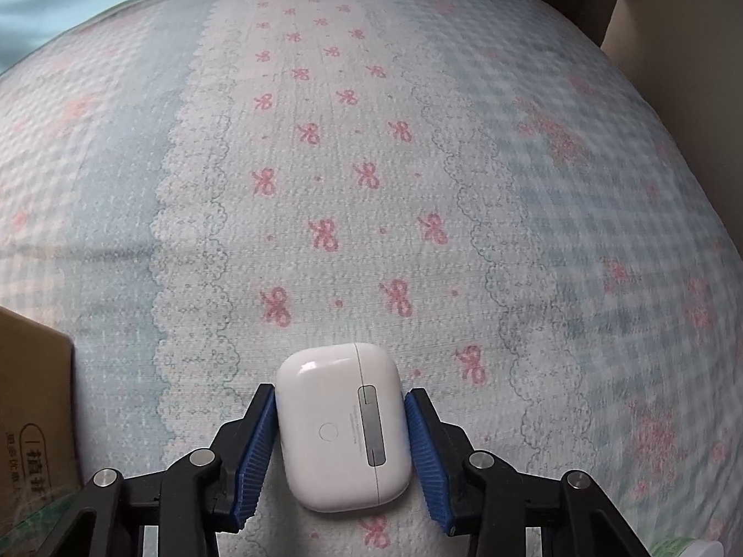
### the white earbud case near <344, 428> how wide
4.1 cm

